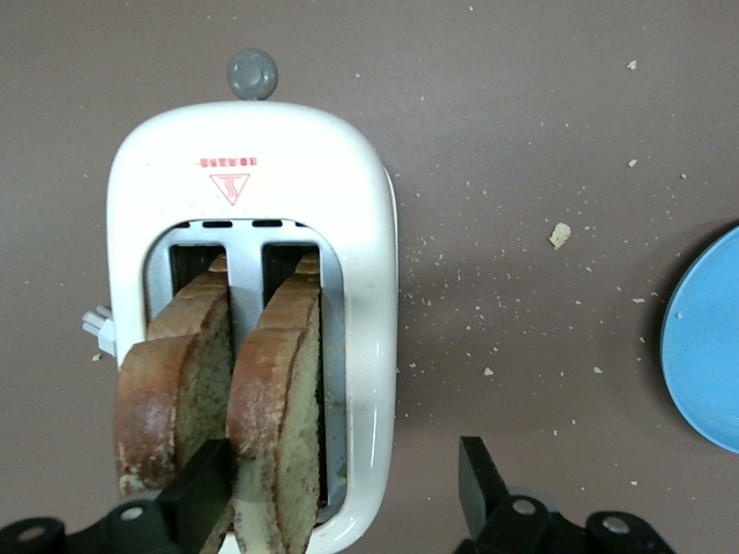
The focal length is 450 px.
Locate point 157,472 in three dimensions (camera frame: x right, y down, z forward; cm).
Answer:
(-6.9, 6.1, 14.1)

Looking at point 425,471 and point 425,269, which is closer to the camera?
point 425,269

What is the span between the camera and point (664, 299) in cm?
35.2

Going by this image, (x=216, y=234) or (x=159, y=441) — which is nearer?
(x=159, y=441)

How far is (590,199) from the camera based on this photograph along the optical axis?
1.117 feet

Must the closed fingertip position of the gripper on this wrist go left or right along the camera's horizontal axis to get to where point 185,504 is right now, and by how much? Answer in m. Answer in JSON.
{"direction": "left", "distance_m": 0.040}

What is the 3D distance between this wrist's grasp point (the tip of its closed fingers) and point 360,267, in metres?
0.074

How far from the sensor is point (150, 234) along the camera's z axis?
191mm

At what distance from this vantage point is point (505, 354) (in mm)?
364

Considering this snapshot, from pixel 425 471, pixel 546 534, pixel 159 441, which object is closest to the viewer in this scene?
pixel 546 534

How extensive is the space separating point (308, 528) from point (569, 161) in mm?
302

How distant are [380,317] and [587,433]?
0.272 meters

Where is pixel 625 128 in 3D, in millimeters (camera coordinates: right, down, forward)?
(188, -115, 331)

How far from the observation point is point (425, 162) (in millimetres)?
339

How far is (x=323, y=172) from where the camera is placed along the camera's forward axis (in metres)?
0.185

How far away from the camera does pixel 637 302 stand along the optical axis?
0.353m

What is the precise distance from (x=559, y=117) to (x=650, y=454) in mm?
289

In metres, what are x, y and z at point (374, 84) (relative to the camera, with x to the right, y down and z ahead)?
(0.001, -0.147, 0.331)

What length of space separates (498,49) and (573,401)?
0.928 feet

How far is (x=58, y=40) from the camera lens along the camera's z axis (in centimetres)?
33.2

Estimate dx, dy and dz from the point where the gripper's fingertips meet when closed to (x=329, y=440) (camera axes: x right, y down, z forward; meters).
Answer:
(-0.010, 0.012, 0.045)

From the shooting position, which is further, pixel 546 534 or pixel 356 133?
pixel 356 133

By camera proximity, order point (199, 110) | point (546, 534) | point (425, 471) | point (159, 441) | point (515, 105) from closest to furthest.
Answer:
point (546, 534), point (159, 441), point (199, 110), point (515, 105), point (425, 471)

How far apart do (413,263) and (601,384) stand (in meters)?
0.185

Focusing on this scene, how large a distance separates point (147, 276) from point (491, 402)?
0.283 metres

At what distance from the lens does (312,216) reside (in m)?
0.189

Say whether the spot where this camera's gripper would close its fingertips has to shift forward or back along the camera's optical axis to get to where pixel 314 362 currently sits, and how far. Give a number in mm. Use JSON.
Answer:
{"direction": "forward", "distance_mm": 19}
